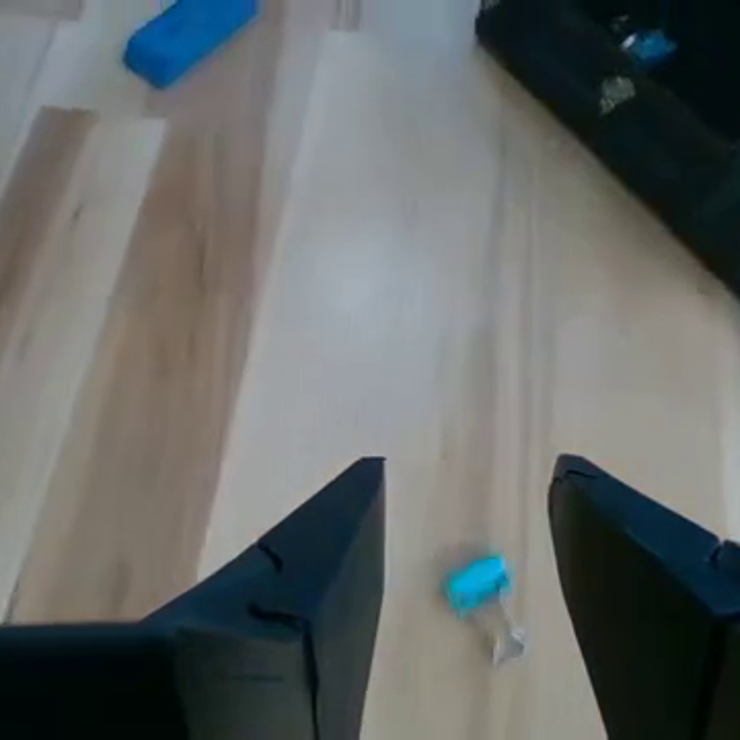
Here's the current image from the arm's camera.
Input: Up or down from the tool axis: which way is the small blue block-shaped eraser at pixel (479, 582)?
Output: Down.
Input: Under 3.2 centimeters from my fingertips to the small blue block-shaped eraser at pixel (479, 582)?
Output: No.
